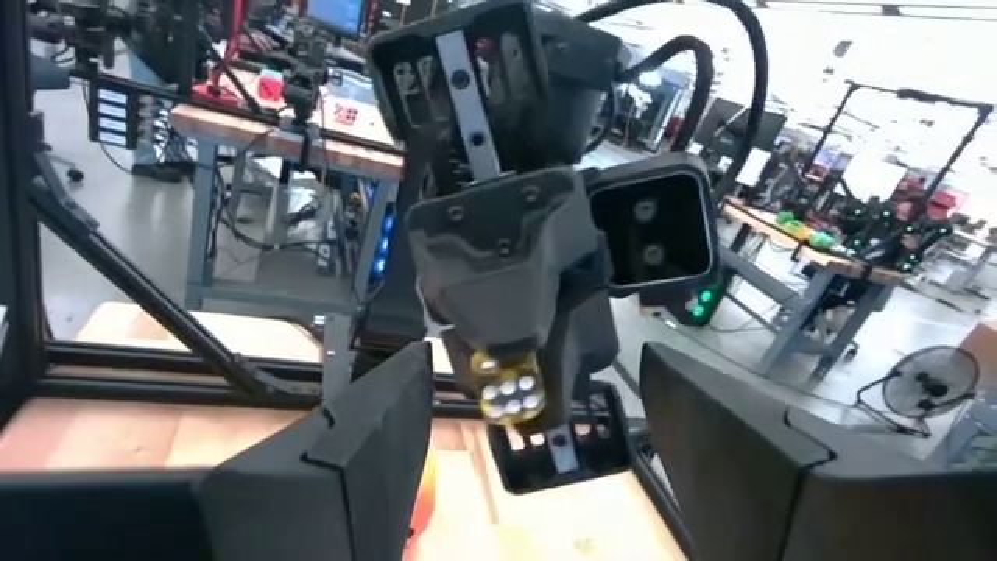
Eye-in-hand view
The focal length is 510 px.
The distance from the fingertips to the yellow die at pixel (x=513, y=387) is 0.008m.
